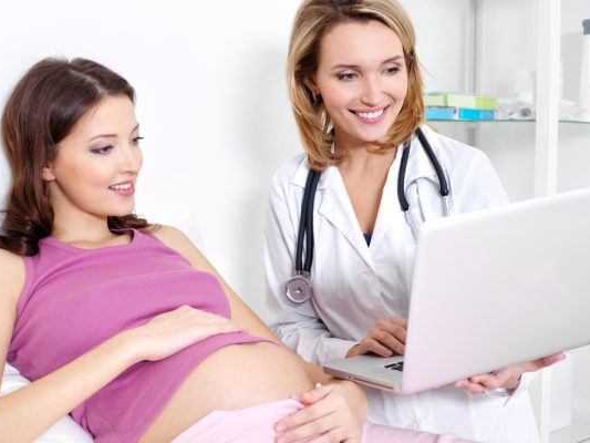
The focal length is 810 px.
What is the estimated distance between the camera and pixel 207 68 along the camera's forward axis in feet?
5.94

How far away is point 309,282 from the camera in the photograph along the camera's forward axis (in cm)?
166

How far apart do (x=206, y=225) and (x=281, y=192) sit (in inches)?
9.2

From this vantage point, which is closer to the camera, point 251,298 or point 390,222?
point 390,222

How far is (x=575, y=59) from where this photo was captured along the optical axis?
89.9 inches

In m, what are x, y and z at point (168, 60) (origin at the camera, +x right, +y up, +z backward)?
(-0.27, 0.35, -1.73)

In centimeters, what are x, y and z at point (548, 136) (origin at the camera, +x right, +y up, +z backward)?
(69, 23, -219)

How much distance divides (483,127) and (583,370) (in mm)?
797

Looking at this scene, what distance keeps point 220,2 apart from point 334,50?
0.37 meters

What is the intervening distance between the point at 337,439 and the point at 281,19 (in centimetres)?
110

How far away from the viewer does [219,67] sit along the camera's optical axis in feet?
6.02

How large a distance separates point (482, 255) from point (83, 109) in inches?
28.8

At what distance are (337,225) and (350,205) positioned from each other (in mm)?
49

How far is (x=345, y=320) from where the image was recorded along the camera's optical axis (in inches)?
66.7

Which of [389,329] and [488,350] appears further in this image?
[389,329]

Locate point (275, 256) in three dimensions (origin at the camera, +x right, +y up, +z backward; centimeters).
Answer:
(-4, -8, -175)

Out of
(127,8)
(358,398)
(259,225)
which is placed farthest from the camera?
(259,225)

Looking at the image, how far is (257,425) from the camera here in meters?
1.21

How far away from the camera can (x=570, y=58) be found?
7.46ft

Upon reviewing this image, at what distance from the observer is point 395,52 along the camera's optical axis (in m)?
1.59

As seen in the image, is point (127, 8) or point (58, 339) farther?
point (127, 8)

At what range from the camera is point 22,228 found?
140 centimetres

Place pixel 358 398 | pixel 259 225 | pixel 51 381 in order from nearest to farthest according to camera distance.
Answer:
pixel 51 381 → pixel 358 398 → pixel 259 225
